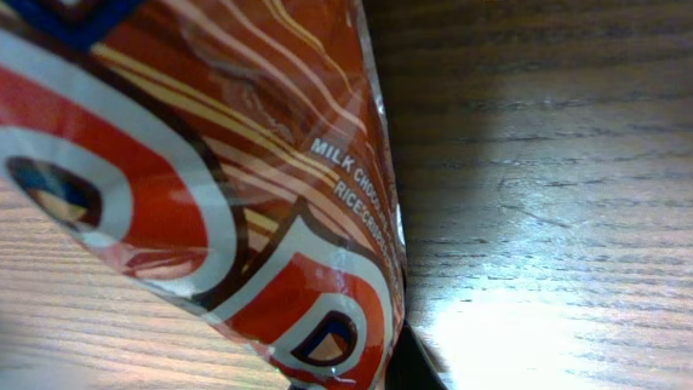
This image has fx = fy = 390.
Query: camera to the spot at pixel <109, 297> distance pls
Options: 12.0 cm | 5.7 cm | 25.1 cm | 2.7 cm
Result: 12.0 cm
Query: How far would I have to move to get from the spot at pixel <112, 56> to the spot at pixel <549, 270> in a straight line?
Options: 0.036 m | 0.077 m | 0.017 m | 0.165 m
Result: 0.077 m
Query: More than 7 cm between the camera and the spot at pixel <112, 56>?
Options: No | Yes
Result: No
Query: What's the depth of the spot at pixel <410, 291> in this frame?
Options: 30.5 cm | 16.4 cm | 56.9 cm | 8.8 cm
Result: 8.8 cm
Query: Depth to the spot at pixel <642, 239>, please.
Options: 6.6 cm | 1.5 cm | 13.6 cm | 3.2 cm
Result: 6.6 cm
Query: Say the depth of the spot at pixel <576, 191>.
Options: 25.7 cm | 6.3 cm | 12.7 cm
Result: 6.3 cm
